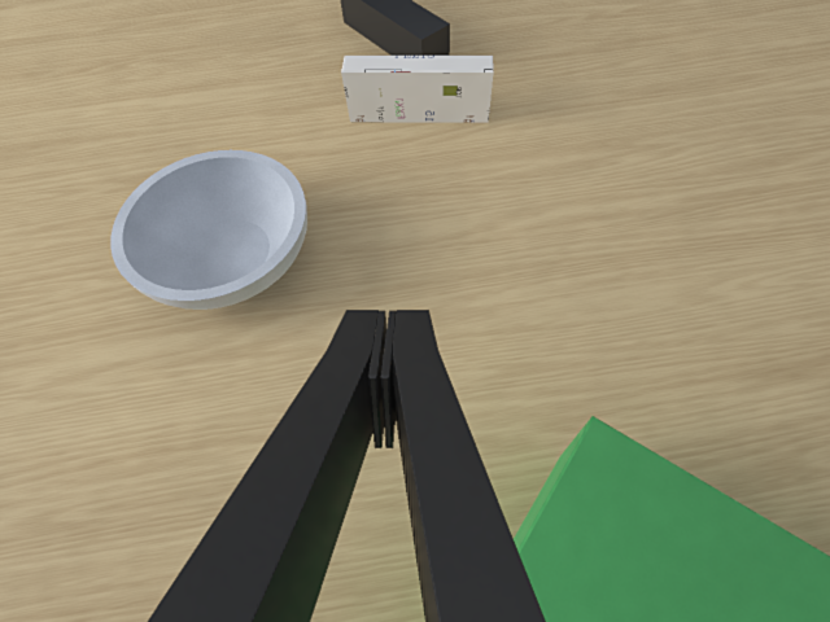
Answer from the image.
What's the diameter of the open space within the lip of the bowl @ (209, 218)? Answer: 0.076 meters
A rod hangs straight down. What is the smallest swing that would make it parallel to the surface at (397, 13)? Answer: 89°
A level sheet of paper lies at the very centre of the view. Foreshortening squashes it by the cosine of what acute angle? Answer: 30°
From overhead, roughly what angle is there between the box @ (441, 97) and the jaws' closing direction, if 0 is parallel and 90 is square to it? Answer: 2°
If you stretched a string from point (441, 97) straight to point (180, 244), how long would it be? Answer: 0.156 meters
